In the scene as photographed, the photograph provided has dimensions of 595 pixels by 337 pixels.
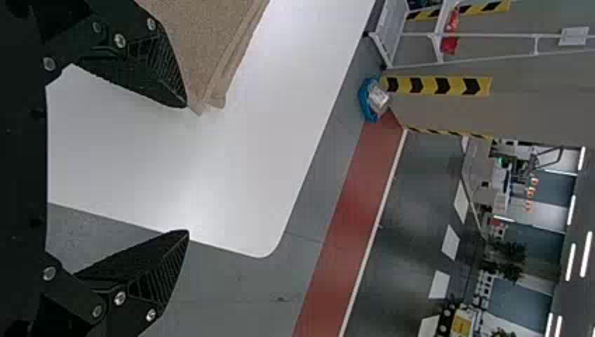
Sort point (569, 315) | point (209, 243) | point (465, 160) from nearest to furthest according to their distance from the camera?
point (209, 243)
point (465, 160)
point (569, 315)

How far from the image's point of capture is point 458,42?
2.20 m

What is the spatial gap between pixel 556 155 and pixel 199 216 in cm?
1375.8

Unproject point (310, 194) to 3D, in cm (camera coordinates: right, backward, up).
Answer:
(5.7, -197.7, -17.6)

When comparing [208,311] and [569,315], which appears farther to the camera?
[569,315]

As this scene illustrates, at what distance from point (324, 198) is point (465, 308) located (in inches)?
293.16

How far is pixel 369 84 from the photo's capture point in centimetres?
222.7

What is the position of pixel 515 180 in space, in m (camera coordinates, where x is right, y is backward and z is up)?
(6.863, -9.706, -0.425)

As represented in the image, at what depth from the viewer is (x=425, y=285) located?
5.35 metres

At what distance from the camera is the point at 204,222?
1.223 ft

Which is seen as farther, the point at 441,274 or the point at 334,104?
the point at 441,274

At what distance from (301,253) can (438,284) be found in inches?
215.16

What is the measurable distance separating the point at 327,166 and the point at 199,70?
177.9 centimetres

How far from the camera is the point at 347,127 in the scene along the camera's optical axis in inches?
86.22

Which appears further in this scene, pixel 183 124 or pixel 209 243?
pixel 209 243

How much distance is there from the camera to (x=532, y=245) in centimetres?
1177.4

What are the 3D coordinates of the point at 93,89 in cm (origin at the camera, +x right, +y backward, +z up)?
(-18.0, -26.0, 6.7)

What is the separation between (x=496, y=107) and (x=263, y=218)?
226.3 centimetres

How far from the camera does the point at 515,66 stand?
75.68 inches

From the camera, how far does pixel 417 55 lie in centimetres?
229.5

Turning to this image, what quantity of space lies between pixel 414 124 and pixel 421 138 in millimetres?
883

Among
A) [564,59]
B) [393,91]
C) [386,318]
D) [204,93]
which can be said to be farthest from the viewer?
[386,318]

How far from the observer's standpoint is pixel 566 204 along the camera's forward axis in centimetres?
1128.4
